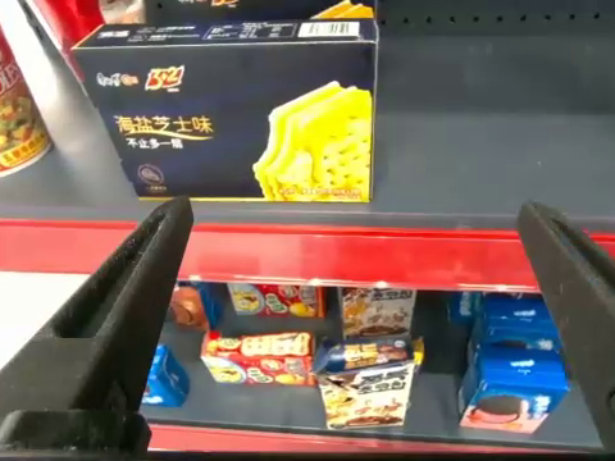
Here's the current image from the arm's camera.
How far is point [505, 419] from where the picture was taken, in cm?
48.4
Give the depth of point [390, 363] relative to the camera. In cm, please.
44.1
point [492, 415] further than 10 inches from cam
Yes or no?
Yes.
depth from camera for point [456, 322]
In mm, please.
604
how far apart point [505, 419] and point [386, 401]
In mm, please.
146
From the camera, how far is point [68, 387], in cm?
6.8
